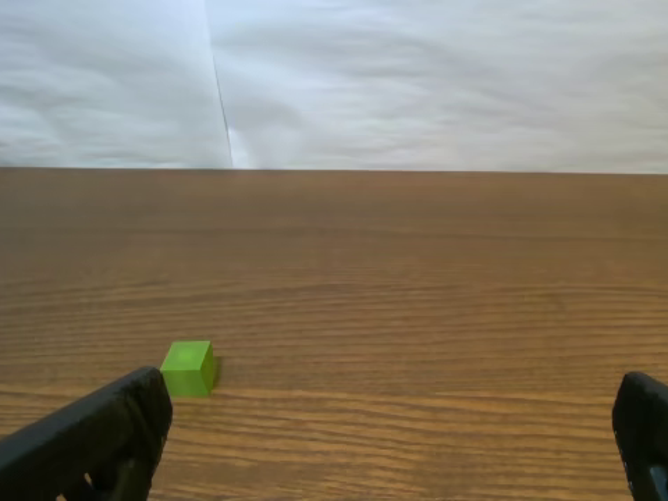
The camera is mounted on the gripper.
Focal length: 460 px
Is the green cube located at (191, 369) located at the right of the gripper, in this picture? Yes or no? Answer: no
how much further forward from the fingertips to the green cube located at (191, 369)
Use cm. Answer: 13
